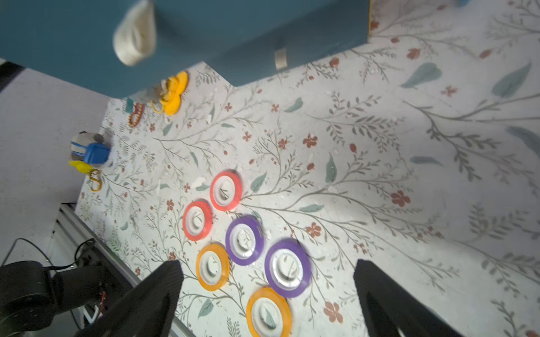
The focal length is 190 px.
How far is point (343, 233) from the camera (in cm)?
19.8
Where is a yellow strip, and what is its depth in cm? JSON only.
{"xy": [216, 248], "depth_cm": 26.4}
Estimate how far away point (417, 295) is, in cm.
16.3
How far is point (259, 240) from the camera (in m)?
0.23
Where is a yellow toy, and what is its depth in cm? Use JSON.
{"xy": [177, 83], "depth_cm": 36.6}
